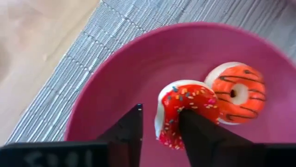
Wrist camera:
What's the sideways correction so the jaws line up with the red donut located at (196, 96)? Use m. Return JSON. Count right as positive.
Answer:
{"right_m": 0.019}
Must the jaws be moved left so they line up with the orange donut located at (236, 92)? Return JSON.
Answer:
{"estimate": false}
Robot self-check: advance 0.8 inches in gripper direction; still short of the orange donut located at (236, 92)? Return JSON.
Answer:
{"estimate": false}
